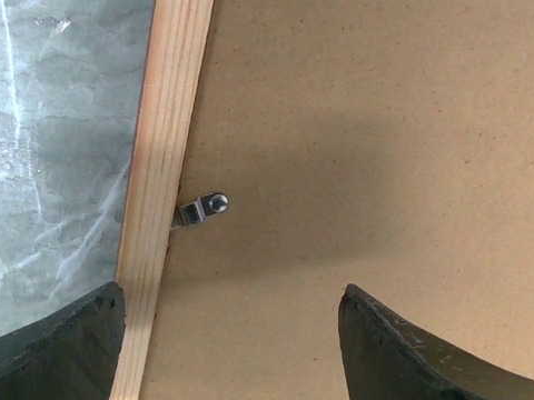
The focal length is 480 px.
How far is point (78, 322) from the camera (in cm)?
10.8
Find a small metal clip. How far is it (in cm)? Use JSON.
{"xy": [210, 203], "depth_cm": 16.0}
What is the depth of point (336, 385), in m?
0.207
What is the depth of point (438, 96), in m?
0.160
